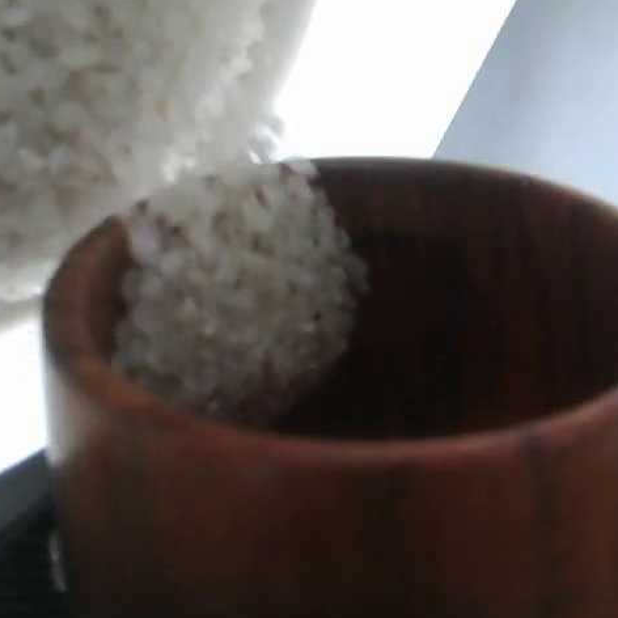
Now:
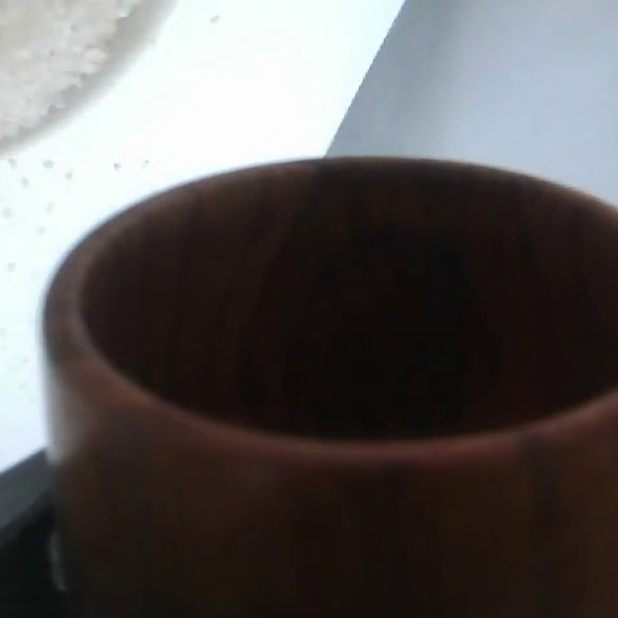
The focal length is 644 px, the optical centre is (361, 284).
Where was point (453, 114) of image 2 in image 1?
[548, 163]
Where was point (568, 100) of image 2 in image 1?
out of view
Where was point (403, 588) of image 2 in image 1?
on the gripper
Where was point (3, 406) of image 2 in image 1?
hidden
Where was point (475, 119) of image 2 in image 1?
[575, 168]
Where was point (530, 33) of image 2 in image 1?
out of view
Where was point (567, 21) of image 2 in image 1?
out of view
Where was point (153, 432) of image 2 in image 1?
on the gripper
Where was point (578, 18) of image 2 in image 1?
out of view
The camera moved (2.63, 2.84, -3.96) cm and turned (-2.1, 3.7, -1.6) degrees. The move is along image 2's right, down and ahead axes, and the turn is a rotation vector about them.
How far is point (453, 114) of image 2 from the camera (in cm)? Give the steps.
Same point in image 1: (548, 163)
Lens distortion: small
With the camera's turn undone = (548, 163) rotated by (2.1, -3.7, 1.6) degrees = (508, 145)
Parallax in x = 508 − 453 = 55 px
Pixels from centre = 508 − 361 = 147 px
Depth = (focal length × move right − pixels from centre × move ahead) / parallax = (644 × 2.63 − 147 × (-3.96)) / 55 = (1693.72 − (-582.12)) / 55 = 2275.84 / 55 = 41.4 cm
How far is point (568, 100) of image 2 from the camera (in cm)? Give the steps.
Same point in image 1: out of view, so can't triangulate
Depth ≈ 37.7 cm
